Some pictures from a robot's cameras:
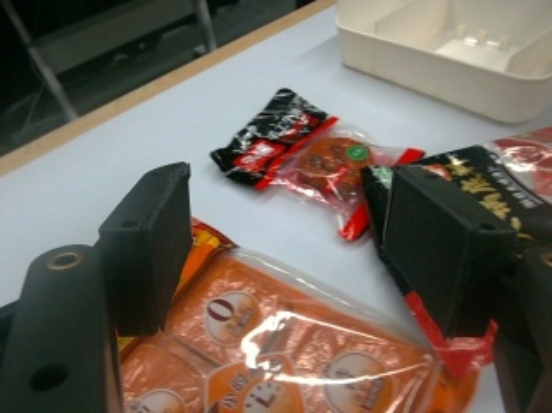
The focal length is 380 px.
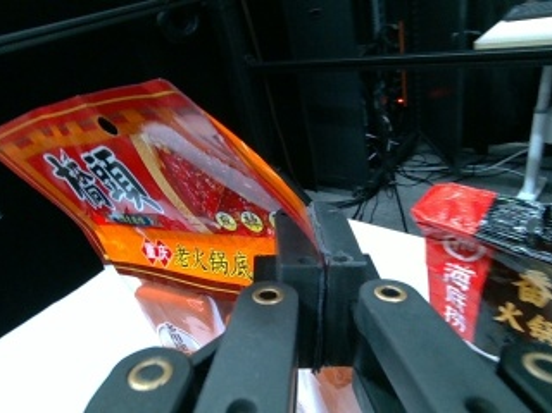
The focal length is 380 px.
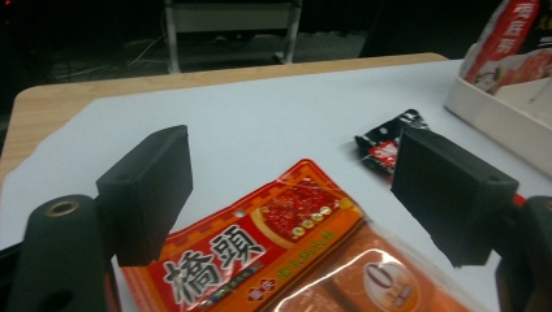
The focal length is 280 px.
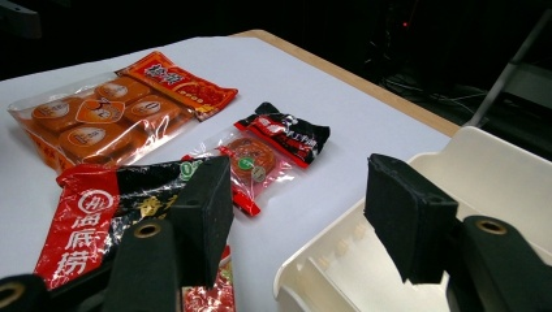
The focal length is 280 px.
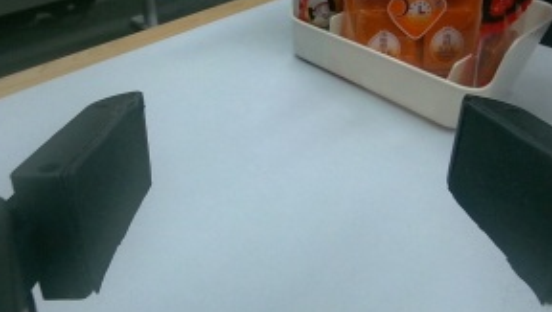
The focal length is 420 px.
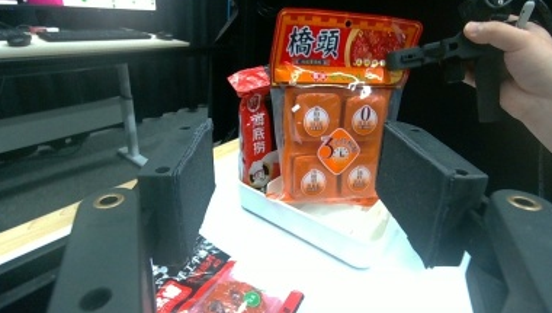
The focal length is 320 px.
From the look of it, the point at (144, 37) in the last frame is 1499mm from the camera.
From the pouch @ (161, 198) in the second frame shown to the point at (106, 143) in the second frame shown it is 31mm.
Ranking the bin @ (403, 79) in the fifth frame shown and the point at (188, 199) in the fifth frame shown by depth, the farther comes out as the bin @ (403, 79) in the fifth frame shown.
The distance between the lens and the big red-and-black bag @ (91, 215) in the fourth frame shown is 246mm.
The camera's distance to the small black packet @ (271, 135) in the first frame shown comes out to 356mm.
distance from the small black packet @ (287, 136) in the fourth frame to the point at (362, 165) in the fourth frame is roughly 100mm
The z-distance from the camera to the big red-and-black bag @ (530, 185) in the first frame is 253mm.
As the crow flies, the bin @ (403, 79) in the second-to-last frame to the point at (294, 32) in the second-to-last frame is 137mm.
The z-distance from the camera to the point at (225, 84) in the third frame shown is 385mm.
